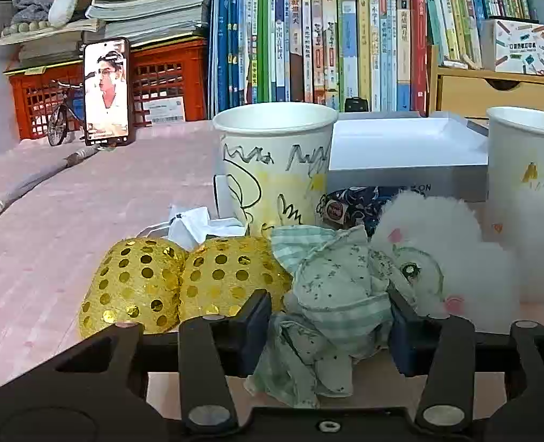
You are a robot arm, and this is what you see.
Q1. need distance the surface at 391,193 to the surface at 450,225
(A) 41 mm
(B) 25 mm
(C) 66 mm
A1. C

Q2. How far does the surface at 448,153 lie from the point of view of this shot?
(A) 64 mm
(B) 119 mm
(C) 221 mm
(D) 411 mm
A2. D

Q3. How far is it from the surface at 414,258 over to the surface at 167,30?
(A) 365 mm
(B) 259 mm
(C) 514 mm
A3. C

